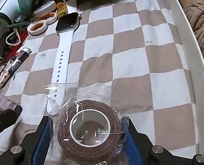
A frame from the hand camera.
Operator: What's the spatial distance between the white container @ <193, 59> and the lilac lighter @ <5, 103>?
Robot: approximately 21.5 cm
Operator: Which one is more in the foreground, the lilac lighter @ <5, 103> or the brown tape roll @ <89, 131>?
Robot: the brown tape roll
Operator: how far away is the white container @ <193, 59> from the camera in this shot
Robot: approximately 12.3 cm
Operator: Which is nearer to the camera, would you say: point <44, 130> or point <151, 105>?
Robot: point <44, 130>
Operator: In three-dimensional space, how far apart are the brown tape roll @ <89, 131> and point <10, 64>?
Robot: approximately 17.7 cm
Operator: how far is point <53, 152> from point <151, 105> in real life
Robot: approximately 10.0 cm
Operator: how far between point <187, 144> and point <44, 130>
Robot: approximately 11.3 cm
